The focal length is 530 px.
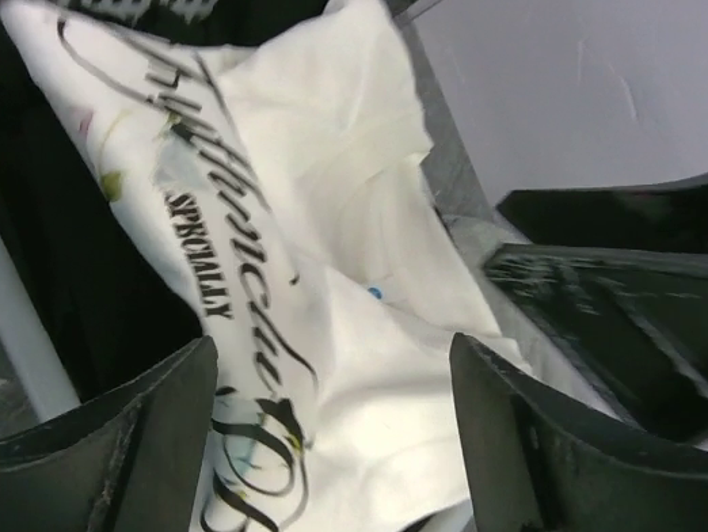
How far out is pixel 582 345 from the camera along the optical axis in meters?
0.166

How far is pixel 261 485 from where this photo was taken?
176mm

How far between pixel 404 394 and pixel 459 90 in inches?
18.47

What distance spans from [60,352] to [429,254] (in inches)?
7.96

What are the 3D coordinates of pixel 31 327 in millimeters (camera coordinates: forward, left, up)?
(177, 110, -21)

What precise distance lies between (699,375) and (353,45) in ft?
0.658

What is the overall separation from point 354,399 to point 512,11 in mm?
491

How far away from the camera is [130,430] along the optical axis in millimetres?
87

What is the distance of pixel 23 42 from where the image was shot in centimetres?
16.0

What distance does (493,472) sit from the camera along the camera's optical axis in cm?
10.9

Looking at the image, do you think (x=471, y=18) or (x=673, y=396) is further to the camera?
(x=471, y=18)

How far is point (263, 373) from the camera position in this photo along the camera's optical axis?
0.566ft

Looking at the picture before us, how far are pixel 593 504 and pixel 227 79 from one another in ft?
0.816

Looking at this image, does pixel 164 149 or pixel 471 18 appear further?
pixel 471 18

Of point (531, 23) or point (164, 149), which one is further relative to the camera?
point (531, 23)

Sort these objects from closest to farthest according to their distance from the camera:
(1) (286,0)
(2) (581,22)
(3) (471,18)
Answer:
(1) (286,0) < (2) (581,22) < (3) (471,18)

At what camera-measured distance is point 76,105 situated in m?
0.158

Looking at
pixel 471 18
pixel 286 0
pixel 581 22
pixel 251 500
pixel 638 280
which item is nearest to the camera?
pixel 638 280

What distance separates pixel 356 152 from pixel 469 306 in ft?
0.362

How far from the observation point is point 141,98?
169 millimetres

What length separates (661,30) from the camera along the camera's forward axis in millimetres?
503

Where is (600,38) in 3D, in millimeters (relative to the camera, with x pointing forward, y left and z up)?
(534, -242, 224)

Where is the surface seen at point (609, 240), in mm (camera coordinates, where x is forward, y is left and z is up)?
(232, -110, 11)
